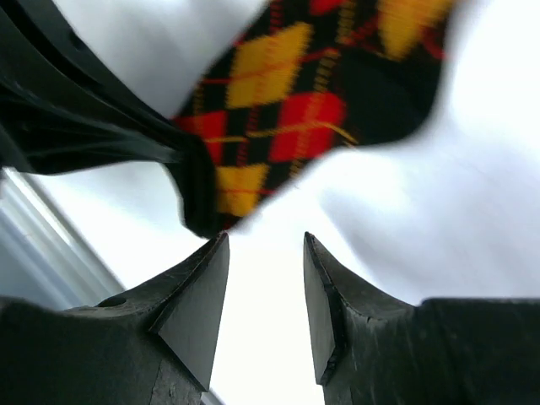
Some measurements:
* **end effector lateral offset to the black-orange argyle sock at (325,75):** Right by 28 millimetres
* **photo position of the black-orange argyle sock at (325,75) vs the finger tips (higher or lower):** Higher
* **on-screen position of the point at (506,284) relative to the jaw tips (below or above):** Below
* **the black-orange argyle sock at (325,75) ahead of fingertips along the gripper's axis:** 66 millimetres
